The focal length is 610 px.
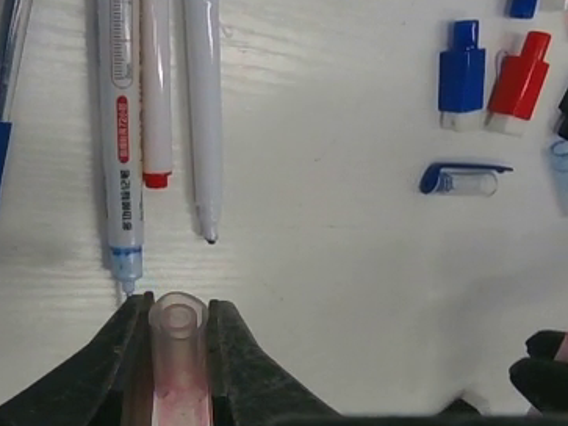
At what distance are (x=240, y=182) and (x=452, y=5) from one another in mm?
107

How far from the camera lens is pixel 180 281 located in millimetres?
202

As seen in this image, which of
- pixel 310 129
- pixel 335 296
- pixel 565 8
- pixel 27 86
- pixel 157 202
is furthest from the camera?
pixel 565 8

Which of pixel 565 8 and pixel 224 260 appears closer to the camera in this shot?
pixel 224 260

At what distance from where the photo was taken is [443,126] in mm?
251

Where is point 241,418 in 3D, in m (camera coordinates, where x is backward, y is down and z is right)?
(-0.075, 0.026, -0.005)

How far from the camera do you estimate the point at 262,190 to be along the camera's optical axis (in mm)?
212

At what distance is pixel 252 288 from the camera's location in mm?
220

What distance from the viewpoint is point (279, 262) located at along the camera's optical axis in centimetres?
22.3

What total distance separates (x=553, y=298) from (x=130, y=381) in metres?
0.282

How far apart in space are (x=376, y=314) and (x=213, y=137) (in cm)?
11.2

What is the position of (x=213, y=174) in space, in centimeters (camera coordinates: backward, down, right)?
(-19.4, -1.2, -2.3)

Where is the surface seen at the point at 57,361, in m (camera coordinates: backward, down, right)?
(-0.184, 0.047, -0.072)

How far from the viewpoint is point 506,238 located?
292 mm

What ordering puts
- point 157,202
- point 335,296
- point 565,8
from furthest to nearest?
1. point 565,8
2. point 335,296
3. point 157,202

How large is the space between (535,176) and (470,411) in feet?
0.372

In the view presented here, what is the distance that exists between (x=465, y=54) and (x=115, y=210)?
14.0 centimetres

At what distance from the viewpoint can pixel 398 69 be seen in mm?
232

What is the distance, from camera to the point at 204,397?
5.21 inches

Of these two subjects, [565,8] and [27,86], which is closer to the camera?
[27,86]

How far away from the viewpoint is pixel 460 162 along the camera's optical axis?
26.3 cm

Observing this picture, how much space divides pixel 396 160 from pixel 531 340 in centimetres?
8.2

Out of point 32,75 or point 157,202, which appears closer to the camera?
point 32,75
